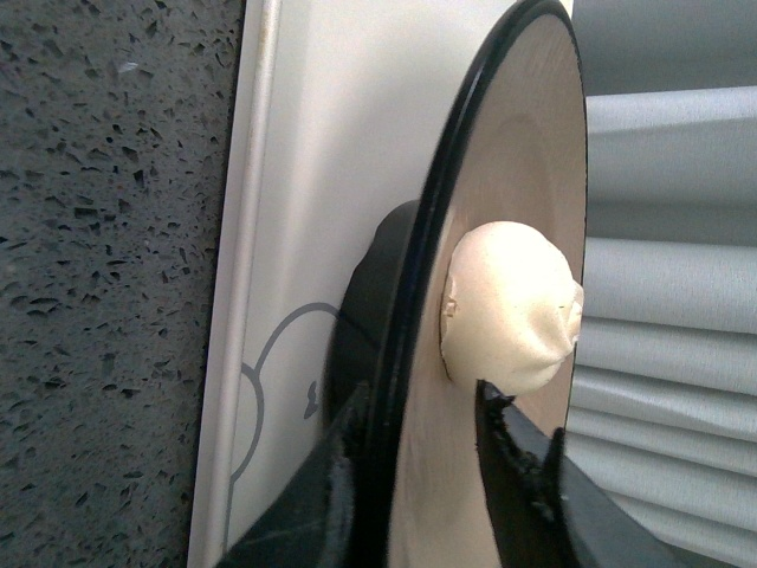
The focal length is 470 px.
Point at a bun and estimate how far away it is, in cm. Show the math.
Location: (511, 305)
Endpoints: (441, 300), (581, 316)
Size in the image = √((581 − 441)² + (316 − 300)²) = 141 px
True size ≈ 4.4 cm
Depth = focal length × true size / size in the image = 470 × 4.4 / 141 = 14.7 cm
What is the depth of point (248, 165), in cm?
9.9
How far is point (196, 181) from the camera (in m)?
0.100
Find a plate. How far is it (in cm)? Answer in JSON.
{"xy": [521, 142], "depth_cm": 16.1}
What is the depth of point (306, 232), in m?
0.128
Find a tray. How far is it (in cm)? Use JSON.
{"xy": [302, 166], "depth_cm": 12.4}
